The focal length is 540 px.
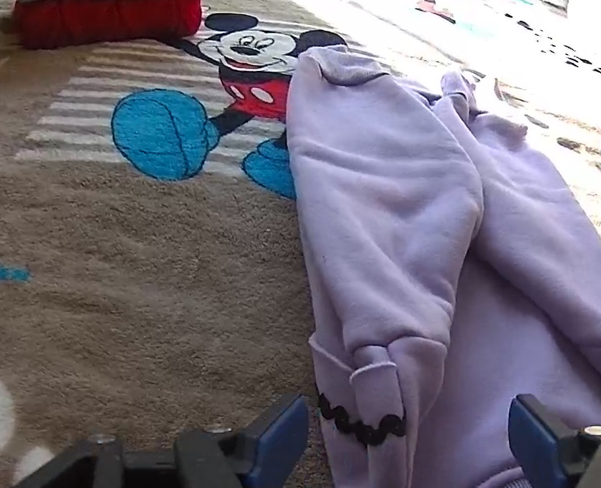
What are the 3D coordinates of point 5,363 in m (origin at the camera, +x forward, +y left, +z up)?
(0.215, 0.139, -0.051)

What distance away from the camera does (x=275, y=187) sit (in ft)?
1.15

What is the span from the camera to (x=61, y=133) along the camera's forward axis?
352 millimetres

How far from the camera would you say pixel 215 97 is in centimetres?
43.1

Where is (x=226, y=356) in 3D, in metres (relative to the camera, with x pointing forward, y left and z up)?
(0.247, 0.036, -0.052)

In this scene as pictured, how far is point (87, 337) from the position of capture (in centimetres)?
23.8

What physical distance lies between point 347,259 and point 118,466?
187mm

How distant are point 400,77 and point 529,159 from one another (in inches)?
7.19

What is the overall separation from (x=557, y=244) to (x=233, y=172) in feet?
0.72

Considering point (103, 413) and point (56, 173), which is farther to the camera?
point (56, 173)

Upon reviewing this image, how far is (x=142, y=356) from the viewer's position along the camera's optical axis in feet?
0.78

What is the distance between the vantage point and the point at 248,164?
366mm

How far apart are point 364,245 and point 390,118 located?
0.16m

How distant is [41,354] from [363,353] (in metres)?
0.15

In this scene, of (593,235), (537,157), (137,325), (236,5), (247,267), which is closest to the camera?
(137,325)

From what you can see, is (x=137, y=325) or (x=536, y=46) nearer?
(x=137, y=325)

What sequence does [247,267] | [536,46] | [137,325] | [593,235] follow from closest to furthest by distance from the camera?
[137,325]
[247,267]
[593,235]
[536,46]

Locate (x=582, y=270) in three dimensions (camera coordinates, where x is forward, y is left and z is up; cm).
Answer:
(30.6, -17.8, -1.5)

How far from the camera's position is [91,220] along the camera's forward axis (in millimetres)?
294

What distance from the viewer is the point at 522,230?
31.8 cm

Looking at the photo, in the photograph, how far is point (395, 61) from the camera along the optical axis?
0.57 m

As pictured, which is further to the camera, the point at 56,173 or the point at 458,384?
the point at 56,173

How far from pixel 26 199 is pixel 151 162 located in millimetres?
88
